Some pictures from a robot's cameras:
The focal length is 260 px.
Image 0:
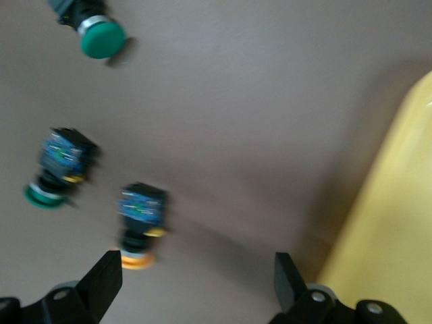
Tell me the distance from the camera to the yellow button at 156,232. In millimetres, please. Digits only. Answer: 241
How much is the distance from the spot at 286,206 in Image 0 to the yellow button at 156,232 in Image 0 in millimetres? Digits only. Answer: 121
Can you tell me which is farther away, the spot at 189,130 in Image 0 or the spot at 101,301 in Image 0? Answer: spot at 189,130 in Image 0
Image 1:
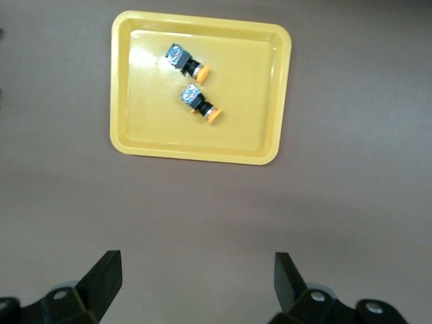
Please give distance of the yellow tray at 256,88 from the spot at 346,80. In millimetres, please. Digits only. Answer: 180
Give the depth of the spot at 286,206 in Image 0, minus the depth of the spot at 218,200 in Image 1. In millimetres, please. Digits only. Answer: -327
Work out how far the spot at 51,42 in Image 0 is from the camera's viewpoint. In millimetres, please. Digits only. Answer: 247
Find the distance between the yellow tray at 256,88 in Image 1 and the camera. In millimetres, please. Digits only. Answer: 520
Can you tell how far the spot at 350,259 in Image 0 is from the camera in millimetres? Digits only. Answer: 226
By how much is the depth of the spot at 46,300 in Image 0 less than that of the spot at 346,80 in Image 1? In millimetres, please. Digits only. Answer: 417
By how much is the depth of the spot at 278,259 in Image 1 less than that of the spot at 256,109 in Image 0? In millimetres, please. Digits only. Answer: 82
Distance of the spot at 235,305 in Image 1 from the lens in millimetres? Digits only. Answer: 603
